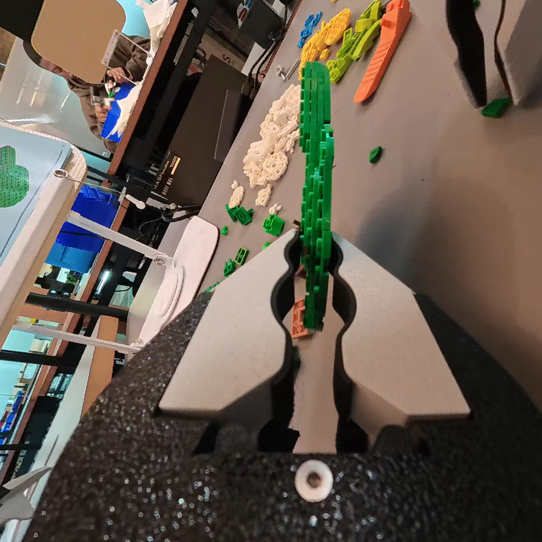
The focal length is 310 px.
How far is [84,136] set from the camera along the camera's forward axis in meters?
3.34

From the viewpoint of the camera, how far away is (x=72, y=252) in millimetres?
1963

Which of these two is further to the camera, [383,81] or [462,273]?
[383,81]

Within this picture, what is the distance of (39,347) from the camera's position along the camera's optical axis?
9.909ft

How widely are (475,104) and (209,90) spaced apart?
51.5 centimetres

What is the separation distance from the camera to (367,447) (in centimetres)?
12.9

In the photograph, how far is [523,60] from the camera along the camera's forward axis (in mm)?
100

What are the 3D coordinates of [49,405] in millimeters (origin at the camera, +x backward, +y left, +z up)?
(-2048, 1275, -789)

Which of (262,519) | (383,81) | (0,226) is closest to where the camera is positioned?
(262,519)

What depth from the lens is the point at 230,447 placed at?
0.193 feet

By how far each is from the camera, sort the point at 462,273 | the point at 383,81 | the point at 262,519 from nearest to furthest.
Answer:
the point at 262,519
the point at 462,273
the point at 383,81

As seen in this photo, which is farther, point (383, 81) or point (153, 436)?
point (383, 81)

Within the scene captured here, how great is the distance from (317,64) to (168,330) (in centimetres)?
15.8

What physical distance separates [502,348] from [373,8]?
27.0cm

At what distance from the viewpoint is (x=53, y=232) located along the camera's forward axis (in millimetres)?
384

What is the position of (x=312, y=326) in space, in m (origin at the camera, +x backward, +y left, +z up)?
(-0.123, -0.018, -0.022)

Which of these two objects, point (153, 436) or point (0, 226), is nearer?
point (153, 436)

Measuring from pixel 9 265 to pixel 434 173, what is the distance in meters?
0.38

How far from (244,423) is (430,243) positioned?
0.11 m

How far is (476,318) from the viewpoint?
10.6cm

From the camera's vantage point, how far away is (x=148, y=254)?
0.49 metres

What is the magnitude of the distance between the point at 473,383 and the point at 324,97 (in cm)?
14.9

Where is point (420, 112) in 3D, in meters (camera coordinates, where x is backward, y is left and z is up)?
(-0.163, -0.085, 0.089)
